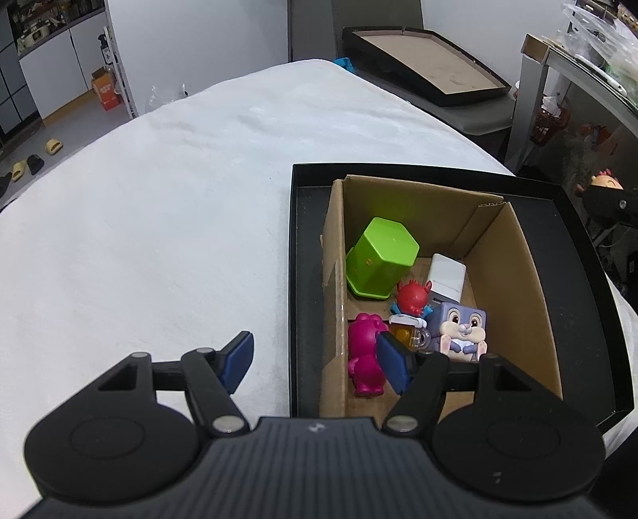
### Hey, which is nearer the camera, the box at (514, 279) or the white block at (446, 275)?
The box

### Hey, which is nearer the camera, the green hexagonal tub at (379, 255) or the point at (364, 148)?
The green hexagonal tub at (379, 255)

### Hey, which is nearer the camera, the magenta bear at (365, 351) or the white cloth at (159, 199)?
The magenta bear

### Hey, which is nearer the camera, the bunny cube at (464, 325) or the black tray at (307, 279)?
The bunny cube

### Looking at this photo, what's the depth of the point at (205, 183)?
14.6 in

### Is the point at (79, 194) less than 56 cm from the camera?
Yep

